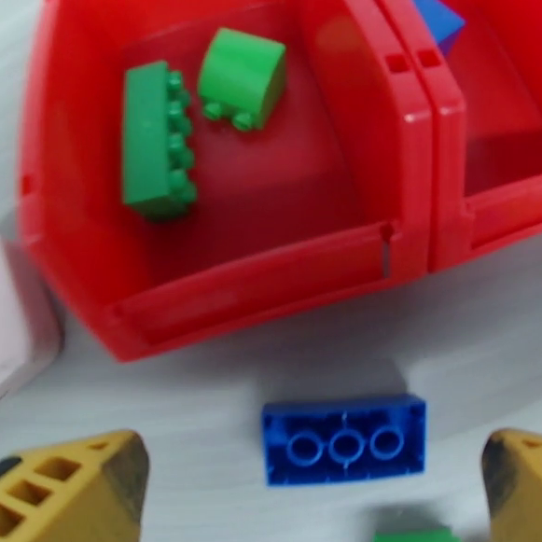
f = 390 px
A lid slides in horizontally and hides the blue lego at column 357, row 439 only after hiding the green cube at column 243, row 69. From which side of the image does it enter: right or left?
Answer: left
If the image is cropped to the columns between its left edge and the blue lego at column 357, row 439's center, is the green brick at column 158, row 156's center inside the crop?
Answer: yes
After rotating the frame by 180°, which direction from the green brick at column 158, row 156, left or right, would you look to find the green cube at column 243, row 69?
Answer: left
